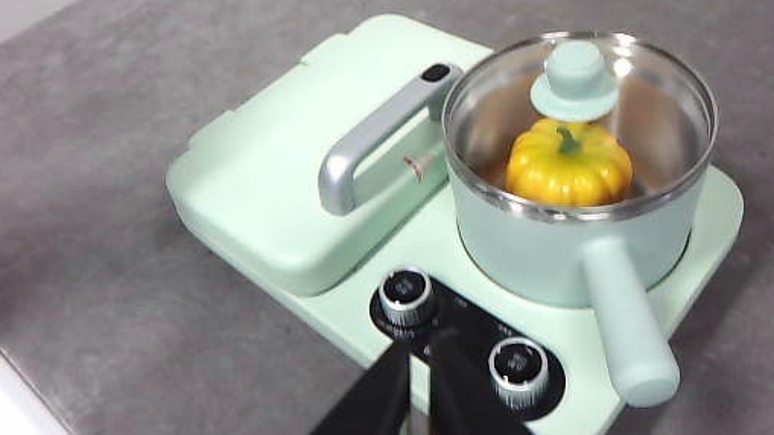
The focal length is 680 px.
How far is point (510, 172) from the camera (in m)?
0.452
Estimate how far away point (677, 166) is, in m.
0.407
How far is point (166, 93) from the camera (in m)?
0.719
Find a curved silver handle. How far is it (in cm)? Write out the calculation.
Pixel: (426, 90)
Endpoints: (321, 200), (450, 64)
Span in pixels = sqrt((450 - 321)**2 + (200 - 64)**2) = 187 px
Actual span ~ 13.2 cm
Distance = focal length * actual span / span in pixels = 680 * 13.2 / 187 = 48.0 cm
